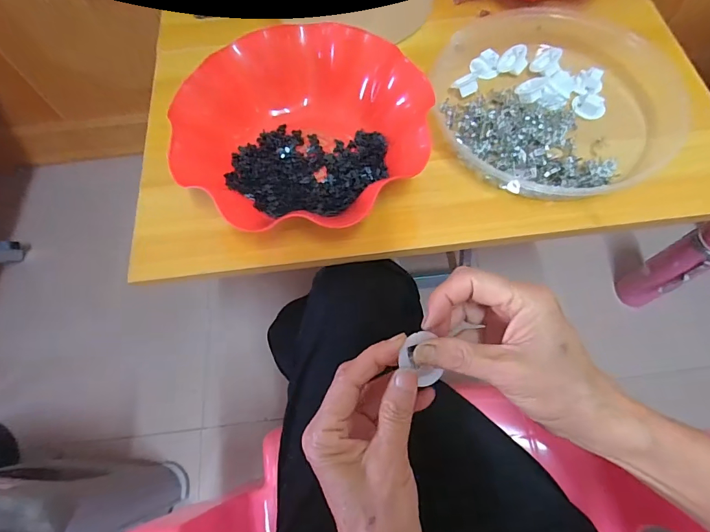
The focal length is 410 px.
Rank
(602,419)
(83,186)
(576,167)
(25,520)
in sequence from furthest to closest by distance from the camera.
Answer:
1. (83,186)
2. (25,520)
3. (576,167)
4. (602,419)

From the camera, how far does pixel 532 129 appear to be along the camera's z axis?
0.410m

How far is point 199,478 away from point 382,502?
0.695m

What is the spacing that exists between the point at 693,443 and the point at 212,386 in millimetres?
786

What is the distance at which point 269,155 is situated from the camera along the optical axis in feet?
1.337

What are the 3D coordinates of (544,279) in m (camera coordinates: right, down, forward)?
(0.422, 0.031, 0.913)

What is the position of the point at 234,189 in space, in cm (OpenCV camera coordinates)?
(-11.1, -7.0, 37.5)

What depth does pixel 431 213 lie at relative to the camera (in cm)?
40.1

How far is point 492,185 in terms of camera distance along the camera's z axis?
0.393m

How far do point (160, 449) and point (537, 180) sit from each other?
810mm

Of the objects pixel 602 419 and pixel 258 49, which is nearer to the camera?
pixel 602 419

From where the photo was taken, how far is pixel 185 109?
1.213ft

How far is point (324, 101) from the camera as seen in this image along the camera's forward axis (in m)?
0.425

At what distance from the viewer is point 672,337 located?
87.0cm

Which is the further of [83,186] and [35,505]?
[83,186]

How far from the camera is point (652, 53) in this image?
0.414m

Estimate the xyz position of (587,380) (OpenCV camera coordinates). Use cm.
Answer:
(12.4, 6.1, 21.9)

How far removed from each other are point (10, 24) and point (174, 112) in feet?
2.592

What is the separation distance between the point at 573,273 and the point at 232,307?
756mm

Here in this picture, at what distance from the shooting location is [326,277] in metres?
0.397

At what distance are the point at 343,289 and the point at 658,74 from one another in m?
0.386

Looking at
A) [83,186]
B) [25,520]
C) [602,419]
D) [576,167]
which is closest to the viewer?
[602,419]

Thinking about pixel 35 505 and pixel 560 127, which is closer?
pixel 560 127
